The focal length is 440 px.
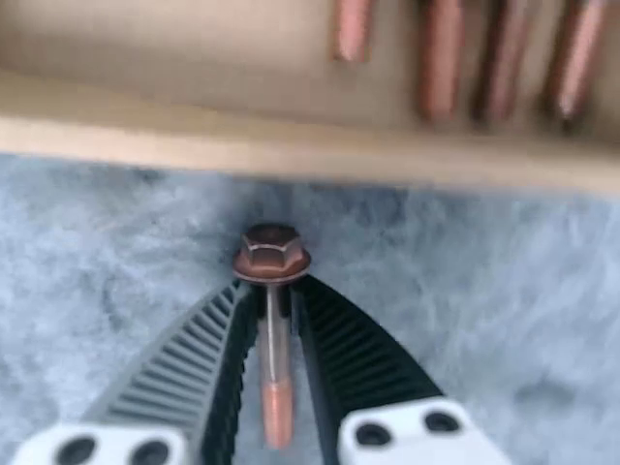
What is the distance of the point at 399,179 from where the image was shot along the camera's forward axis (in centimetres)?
8.4

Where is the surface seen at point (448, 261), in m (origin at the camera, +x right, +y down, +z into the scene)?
(0.042, 0.008, 0.133)

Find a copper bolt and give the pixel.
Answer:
(273,334)

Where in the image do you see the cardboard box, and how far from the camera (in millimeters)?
[291, 156], 80 millimeters

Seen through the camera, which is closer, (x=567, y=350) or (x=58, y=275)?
(x=58, y=275)

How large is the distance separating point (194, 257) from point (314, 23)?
0.231ft

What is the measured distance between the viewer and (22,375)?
13.2cm

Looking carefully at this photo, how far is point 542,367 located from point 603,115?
0.274 ft

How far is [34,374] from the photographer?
0.433 feet

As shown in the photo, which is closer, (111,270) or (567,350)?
(111,270)

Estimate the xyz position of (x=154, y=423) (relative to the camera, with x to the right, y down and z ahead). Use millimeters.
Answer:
(-27, 33, 76)

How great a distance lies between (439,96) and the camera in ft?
0.365

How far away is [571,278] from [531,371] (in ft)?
0.112

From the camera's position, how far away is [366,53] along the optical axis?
0.111 metres

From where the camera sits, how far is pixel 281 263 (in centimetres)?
11.2

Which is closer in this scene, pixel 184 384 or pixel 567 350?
pixel 184 384

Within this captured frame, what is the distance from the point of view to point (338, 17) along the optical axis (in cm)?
10.6

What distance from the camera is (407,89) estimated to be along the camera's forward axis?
0.384 ft

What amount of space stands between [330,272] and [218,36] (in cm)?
7.1
